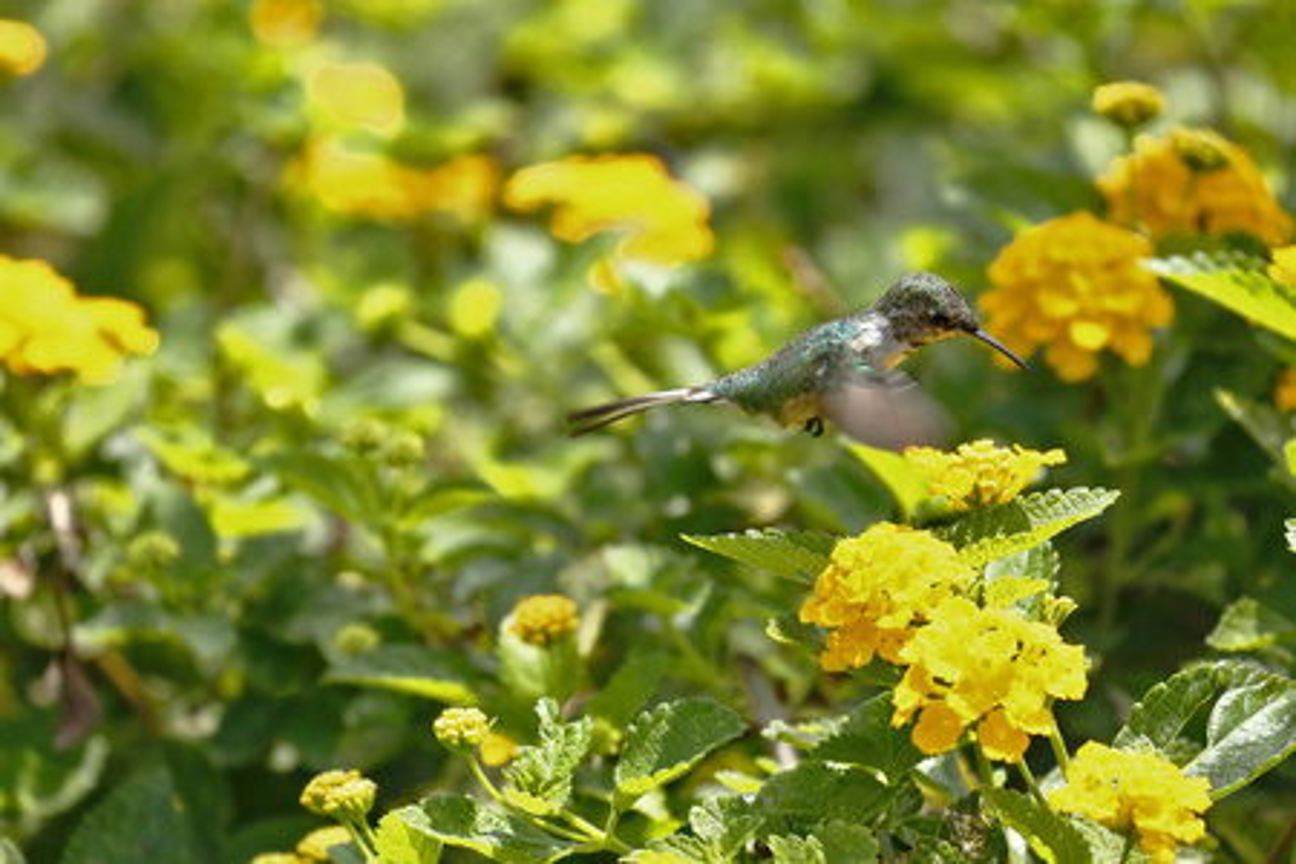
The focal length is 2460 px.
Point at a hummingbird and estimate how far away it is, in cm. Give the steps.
Pixel: (839, 372)
Opposite edges: (574, 436), (1000, 344)
Size in pixels = sqrt((1000 - 574)^2 + (436 - 344)^2) = 436 px
Physical size: about 8.6 cm
Distance = focal length * physical size / size in pixels = 2460 * 8.6 / 436 = 48.5 cm
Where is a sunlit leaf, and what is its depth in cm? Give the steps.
Pixel: (773, 551)
Opposite edges: (684, 537), (830, 557)
Size in pixels = sqrt((830 - 684)^2 + (557 - 537)^2) = 147 px
Physical size: about 2.6 cm
Distance = focal length * physical size / size in pixels = 2460 * 2.6 / 147 = 43.5 cm
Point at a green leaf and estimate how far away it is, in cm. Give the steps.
Pixel: (1023, 522)
Opposite edges: (951, 542), (1118, 493)
Size in pixels = sqrt((1118 - 951)^2 + (542 - 493)^2) = 174 px
Physical size: about 3.0 cm
Distance = focal length * physical size / size in pixels = 2460 * 3.0 / 174 = 42.4 cm
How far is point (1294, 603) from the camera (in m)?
0.49
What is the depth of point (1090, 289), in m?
0.52
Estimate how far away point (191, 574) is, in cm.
54.7
